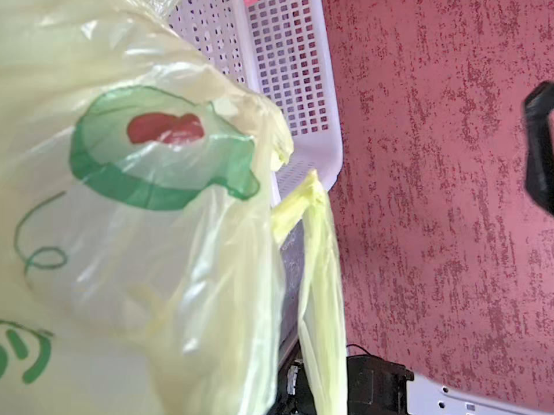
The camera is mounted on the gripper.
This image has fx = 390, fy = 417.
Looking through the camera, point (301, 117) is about 21.5 inches away.
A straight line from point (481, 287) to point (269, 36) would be 22.4 inches long.
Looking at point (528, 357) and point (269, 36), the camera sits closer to point (269, 36).
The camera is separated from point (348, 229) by 33.1 inches.
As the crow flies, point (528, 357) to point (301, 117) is 22.7 inches.
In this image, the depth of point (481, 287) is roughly 30.7 inches.
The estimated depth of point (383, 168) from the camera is 31.1 inches.
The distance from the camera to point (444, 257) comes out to 31.1 inches.
